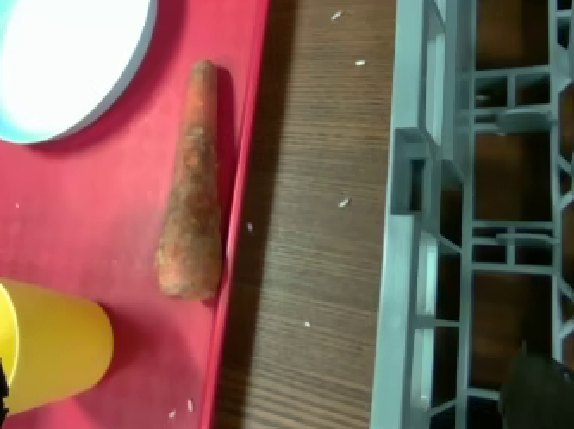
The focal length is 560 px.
- Which vertical edge of the picture, left or right, is furthest from the cup?
- Right.
- Cropping away the half of the image without the plate at x=66, y=21, which half would be kept, left or right?
- Left.
- Suppose the image is mirrored so that its top and bottom trade places. Is the cup then on the right or left side?
- Left.
